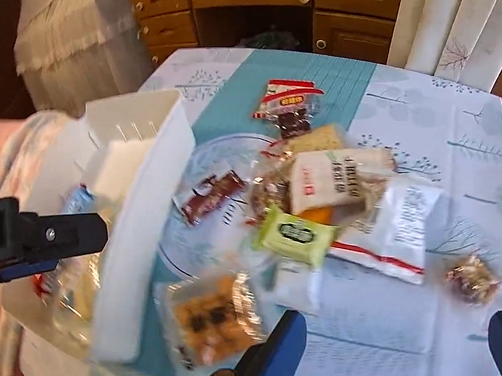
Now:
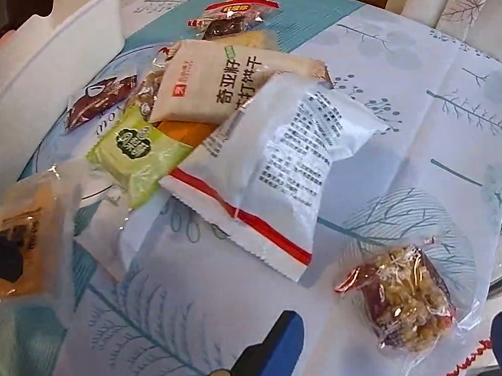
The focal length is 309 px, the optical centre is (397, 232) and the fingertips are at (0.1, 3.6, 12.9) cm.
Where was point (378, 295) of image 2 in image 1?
[463, 281]
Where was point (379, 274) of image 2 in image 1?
[462, 271]
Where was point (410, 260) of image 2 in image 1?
[474, 261]
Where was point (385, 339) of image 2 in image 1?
[471, 301]
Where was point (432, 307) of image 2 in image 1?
[489, 281]
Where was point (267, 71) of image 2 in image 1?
[359, 165]
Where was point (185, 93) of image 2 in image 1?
[314, 192]
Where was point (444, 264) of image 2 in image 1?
[487, 256]
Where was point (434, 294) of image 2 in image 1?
[488, 274]
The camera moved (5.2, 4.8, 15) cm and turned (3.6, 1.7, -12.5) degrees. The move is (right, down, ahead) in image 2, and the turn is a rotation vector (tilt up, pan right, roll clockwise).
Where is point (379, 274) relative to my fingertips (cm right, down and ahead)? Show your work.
Match in image 1: (462, 271)
Lens distortion: small
Corrected for the turn = (462, 271) rotated by (-3.6, -1.7, 12.5) degrees = (441, 303)
Parallax in x = 441 − 379 = 62 px
Pixels from centre = 441 − 397 = 44 px
Depth = (focal length × move right − pixels from centre × move ahead) ÷ parallax = (309 × 5.2 − 44 × 15) ÷ 62 = (1606.8 − 660) ÷ 62 = 946.8 ÷ 62 = 15.3 cm
Right of the camera = (x − centre x) × depth ÷ focal length = (379 − 397) × 15.3 ÷ 309 = -0.9 cm
Down from the camera = (y − centre y) × depth ÷ focal length = (274 − 232) × 15.3 ÷ 309 = 2.1 cm
From the fingertips = (right, down, depth) − fingertips = (-0.9, 2.1, 15.3) − (0.1, 3.6, 12.9) = (-1.0, -1.5, 2.4) cm
Is that point where the fingertips would close? no
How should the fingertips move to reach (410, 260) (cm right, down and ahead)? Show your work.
Match in image 1: (474, 261)
Lens distortion: too large to triangulate
Depth by eye ≈ 14.9 cm
Right of the camera = (x − centre x) × depth ÷ focal length = (410 − 397) × 14.9 ÷ 309 = 0.6 cm
Down from the camera = (y − centre y) × depth ÷ focal length = (260 − 232) × 14.9 ÷ 309 = 1.4 cm
From the fingertips = (right, down, depth) − fingertips = (0.6, 1.4, 14.9) − (0.1, 3.6, 12.9) = (0.5, -2.2, 2.0) cm
Is that point where the fingertips would close? no
